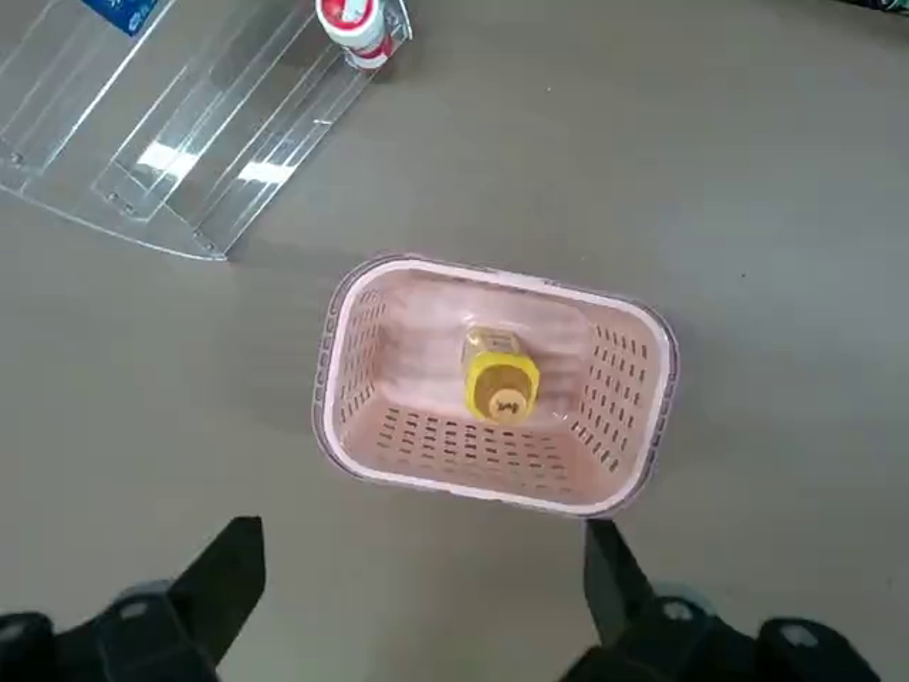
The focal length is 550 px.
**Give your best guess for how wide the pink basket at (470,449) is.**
19.1 centimetres

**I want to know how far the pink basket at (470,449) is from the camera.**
53.4 centimetres

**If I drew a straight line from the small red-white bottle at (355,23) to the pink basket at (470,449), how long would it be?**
39.4 centimetres

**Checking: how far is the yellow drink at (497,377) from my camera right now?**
44.8 centimetres

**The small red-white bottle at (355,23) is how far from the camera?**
46.6 centimetres

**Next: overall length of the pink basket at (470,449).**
30.3 centimetres

